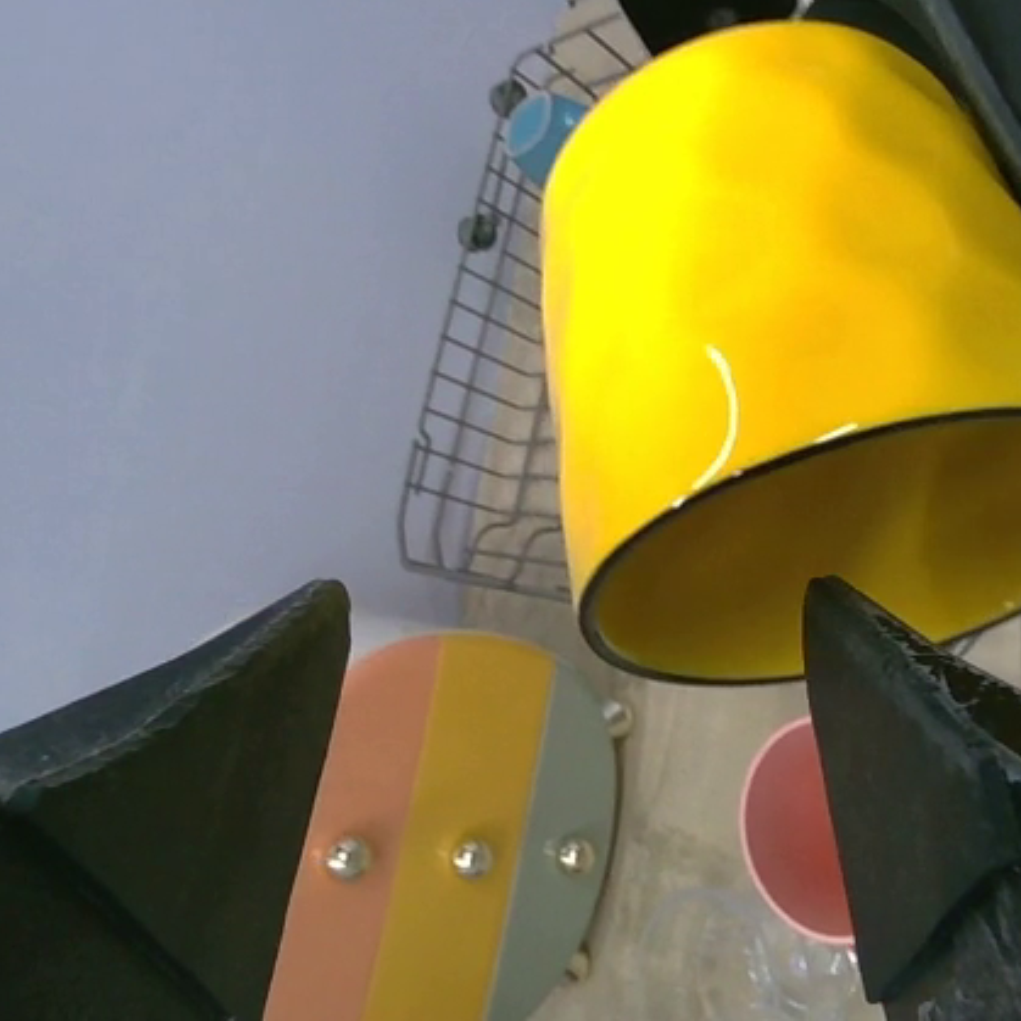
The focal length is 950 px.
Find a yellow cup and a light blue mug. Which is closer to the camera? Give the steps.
Yellow cup: at (827, 361), depth ≈ 11.6 cm
Light blue mug: at (547, 118), depth ≈ 68.7 cm
Comparison: 11.6 < 68.7
Closer to the camera: yellow cup
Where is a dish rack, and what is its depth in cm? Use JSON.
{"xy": [481, 486], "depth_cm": 79.0}
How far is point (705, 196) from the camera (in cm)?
13.4
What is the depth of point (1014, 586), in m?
0.16
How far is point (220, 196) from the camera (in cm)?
65.1
